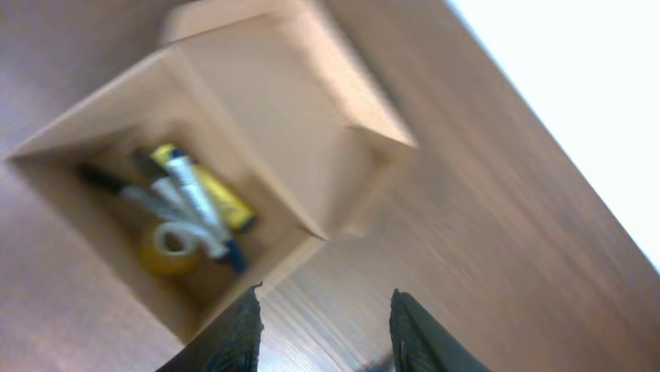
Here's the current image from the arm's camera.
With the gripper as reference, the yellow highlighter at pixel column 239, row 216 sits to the left.
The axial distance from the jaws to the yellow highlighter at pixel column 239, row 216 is 23.4 cm.
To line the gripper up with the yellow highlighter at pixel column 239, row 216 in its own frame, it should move 9.3 cm to the left and 10.5 cm down.
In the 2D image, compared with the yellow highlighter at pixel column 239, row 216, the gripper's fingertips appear lower.
